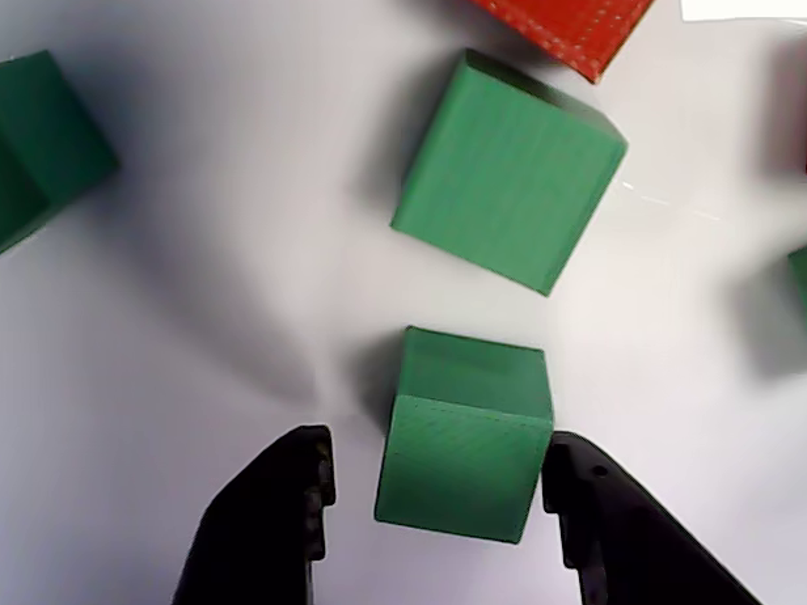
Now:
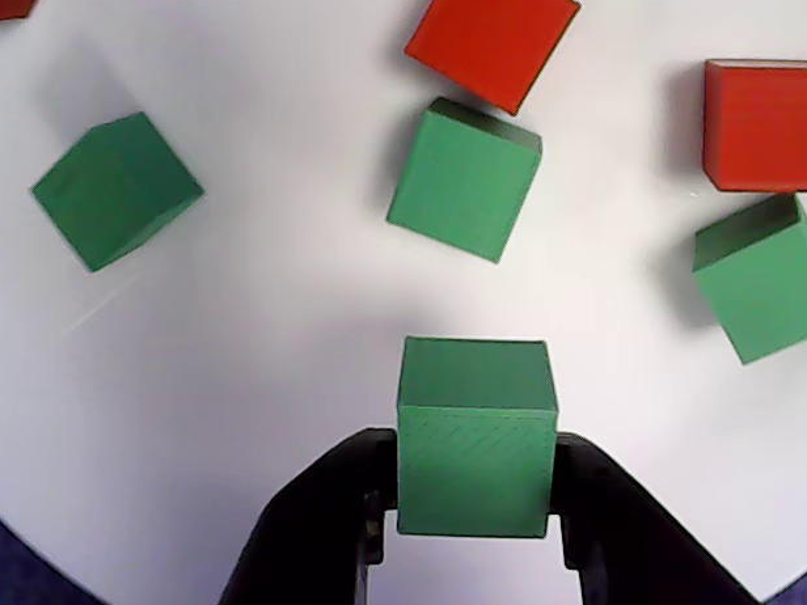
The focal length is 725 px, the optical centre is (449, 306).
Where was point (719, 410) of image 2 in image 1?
[783, 471]
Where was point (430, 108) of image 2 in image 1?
[467, 62]
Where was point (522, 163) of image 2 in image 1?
[600, 152]
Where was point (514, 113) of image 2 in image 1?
[593, 80]
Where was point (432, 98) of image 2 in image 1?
[462, 53]
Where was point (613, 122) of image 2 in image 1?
[702, 107]
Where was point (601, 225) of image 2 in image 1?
[675, 244]
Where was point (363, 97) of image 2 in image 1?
[360, 49]
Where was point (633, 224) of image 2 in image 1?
[714, 244]
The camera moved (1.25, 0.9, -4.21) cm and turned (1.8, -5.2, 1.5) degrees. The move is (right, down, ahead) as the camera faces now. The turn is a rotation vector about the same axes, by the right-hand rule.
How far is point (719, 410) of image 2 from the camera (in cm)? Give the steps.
In image 1: (783, 471)
Lens distortion: too large to triangulate
Depth by eye: about 15.5 cm
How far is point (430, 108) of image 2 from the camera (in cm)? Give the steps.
In image 1: (467, 62)
Lens distortion: too large to triangulate
Depth by eye: about 12.3 cm
